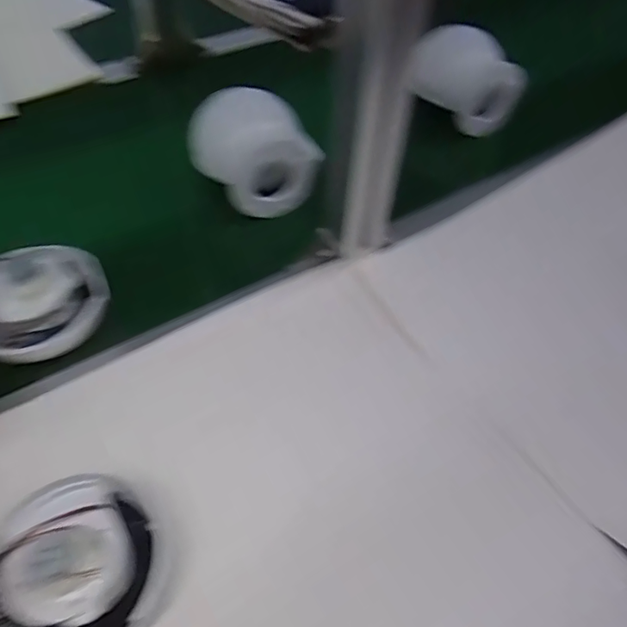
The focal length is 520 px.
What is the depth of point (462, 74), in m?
0.58
